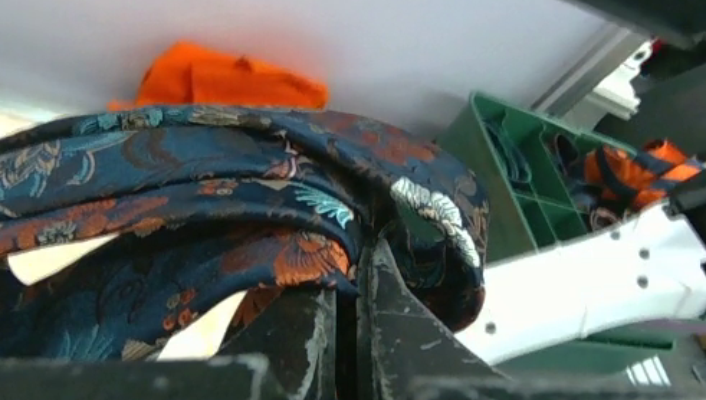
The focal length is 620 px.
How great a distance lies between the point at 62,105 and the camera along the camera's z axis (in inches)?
22.18

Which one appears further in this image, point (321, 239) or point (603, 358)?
point (603, 358)

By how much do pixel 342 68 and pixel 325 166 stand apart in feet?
1.699

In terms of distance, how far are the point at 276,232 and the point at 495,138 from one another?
563mm

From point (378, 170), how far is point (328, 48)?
1.632 feet

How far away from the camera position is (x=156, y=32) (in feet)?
1.817

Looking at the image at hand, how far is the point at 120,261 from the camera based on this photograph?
12.2 cm

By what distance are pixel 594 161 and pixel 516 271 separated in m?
0.356

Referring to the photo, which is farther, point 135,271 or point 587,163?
point 587,163

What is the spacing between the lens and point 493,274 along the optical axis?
400 millimetres

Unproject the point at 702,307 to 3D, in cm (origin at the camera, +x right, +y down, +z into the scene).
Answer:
(22.0, 6.7, 39.3)

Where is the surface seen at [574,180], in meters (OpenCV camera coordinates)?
(0.241, -0.022, 0.676)

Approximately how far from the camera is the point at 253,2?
1.799 feet

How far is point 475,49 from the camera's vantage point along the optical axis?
25.08 inches

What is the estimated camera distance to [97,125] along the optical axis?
0.422ft

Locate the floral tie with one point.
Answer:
(163, 187)

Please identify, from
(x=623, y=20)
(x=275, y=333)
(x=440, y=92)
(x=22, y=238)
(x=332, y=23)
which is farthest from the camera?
(x=440, y=92)

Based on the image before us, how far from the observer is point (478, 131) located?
0.616 meters
